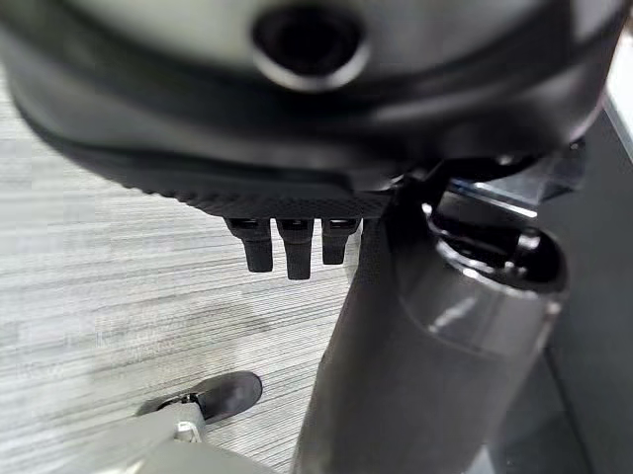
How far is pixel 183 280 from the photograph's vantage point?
1.860ft

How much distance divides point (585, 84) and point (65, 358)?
684mm

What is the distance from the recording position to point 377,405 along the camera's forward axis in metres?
0.077

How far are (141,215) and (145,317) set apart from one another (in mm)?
191

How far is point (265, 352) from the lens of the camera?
22.86 inches

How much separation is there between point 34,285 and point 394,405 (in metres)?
0.669

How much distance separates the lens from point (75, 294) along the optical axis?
51.6 cm

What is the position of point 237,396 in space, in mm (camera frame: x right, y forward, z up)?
(-167, 541, -267)

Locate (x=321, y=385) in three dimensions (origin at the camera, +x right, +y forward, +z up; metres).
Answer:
(-0.003, 0.100, -0.046)

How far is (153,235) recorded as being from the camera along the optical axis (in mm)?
571

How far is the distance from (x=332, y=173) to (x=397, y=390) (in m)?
0.053

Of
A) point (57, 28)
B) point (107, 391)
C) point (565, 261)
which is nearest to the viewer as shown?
point (57, 28)

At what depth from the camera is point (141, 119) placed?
0.051m

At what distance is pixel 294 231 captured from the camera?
133 millimetres

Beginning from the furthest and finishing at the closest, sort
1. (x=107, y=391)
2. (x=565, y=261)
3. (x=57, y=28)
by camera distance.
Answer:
1. (x=107, y=391)
2. (x=565, y=261)
3. (x=57, y=28)

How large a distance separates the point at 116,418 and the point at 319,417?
0.571 m

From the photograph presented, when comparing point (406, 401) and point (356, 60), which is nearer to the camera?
point (356, 60)

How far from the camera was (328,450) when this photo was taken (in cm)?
9.3

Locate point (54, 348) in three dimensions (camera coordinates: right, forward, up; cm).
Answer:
(-45.3, 49.1, -16.4)

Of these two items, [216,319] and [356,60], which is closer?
[356,60]

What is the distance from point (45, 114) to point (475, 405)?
0.102 m

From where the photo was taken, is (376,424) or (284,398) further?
(284,398)

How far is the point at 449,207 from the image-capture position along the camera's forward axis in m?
0.066
